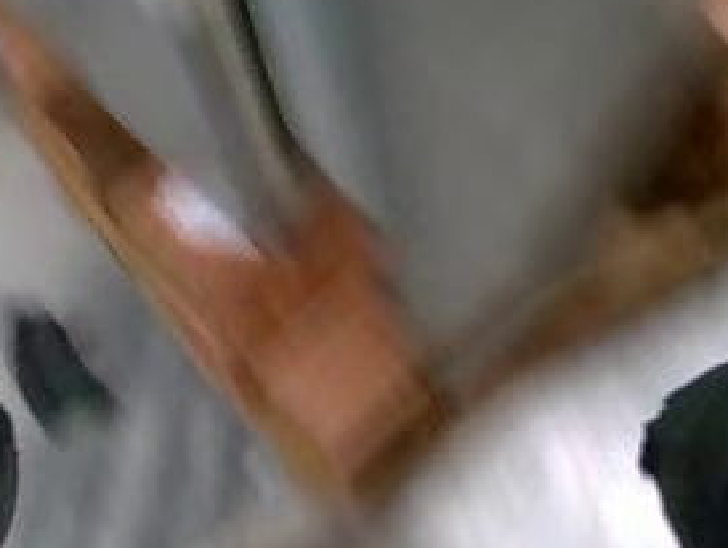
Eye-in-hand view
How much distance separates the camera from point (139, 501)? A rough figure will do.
80 cm.

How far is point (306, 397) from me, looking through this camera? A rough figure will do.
74 cm.

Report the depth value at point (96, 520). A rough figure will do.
80 cm.

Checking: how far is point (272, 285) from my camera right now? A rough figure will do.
73 cm.

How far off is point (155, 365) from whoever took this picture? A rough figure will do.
84 cm.

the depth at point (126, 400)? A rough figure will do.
83 cm.

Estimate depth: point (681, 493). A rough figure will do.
10 cm.

